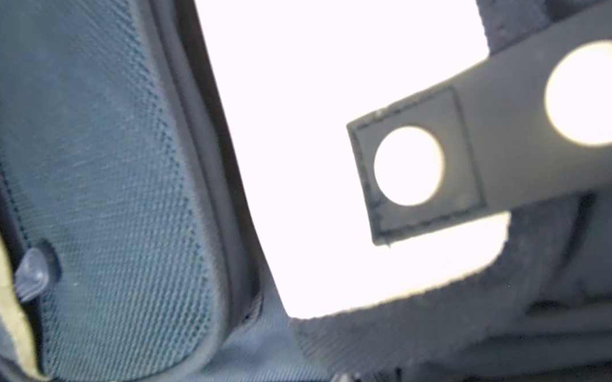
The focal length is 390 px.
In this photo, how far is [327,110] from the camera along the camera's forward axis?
7.9 cm

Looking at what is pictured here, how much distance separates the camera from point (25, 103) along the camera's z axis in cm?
13.8

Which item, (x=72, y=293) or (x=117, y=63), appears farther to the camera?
(x=72, y=293)

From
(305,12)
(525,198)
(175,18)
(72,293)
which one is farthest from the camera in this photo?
(72,293)

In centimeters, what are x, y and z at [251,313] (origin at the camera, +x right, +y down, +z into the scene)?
(-1.4, 3.1, 11.2)

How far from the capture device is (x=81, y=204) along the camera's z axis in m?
0.13

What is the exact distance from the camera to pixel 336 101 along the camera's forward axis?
0.08 meters

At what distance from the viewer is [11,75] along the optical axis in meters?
0.14

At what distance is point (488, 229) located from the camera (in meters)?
0.06

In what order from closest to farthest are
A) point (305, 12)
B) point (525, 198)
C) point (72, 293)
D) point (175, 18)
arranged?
1. point (525, 198)
2. point (305, 12)
3. point (175, 18)
4. point (72, 293)

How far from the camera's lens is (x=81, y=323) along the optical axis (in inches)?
5.54

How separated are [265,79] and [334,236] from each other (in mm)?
35

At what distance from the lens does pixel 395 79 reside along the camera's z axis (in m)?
0.07

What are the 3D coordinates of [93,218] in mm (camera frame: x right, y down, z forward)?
(-60, 7, 127)

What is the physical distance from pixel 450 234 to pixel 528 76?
28 mm

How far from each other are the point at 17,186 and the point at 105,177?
0.167ft

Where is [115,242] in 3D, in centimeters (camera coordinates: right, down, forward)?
(-5.2, 1.3, 12.3)

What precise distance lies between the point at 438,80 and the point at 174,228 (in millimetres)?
75

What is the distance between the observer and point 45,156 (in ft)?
0.45

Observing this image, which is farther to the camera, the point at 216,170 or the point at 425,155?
the point at 216,170

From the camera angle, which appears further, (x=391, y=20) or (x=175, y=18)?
(x=175, y=18)

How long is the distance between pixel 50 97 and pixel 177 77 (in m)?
0.05

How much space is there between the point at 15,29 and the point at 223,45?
0.08 meters
